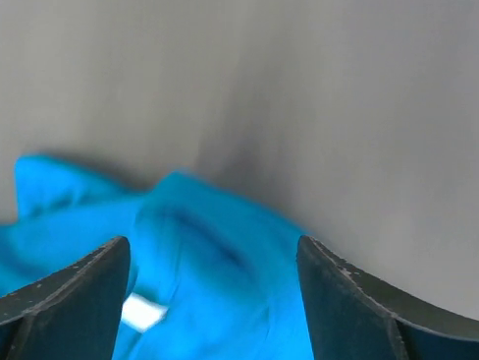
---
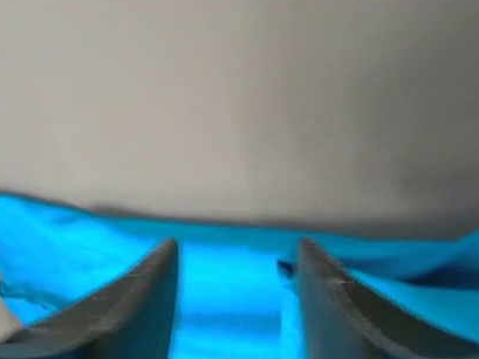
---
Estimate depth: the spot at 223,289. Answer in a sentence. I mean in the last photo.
The range from the camera to the spot at 223,289 is 22.2 cm.
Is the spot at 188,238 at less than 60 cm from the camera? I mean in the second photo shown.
Yes
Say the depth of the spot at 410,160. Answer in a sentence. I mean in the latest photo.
Relative to the camera, the spot at 410,160 sits at a depth of 14.6 cm.
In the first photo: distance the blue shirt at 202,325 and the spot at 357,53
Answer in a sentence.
Taking depth into account, the blue shirt at 202,325 and the spot at 357,53 are 17.1 cm apart.
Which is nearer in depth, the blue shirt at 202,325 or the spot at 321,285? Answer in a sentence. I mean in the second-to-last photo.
Checking the blue shirt at 202,325 against the spot at 321,285, the one with less depth is the spot at 321,285.
